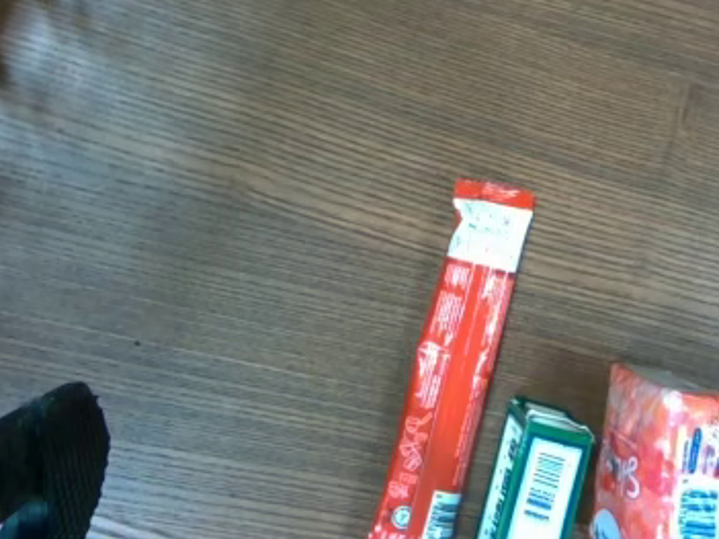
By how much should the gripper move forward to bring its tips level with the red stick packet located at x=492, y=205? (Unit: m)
about 0.153 metres
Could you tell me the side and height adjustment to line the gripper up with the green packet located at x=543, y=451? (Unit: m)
right 0.036 metres / down 0.108 metres
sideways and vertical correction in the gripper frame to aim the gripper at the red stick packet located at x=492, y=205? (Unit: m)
right 0.021 metres / down 0.047 metres
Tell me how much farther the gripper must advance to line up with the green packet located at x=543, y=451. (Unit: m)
about 0.091 metres
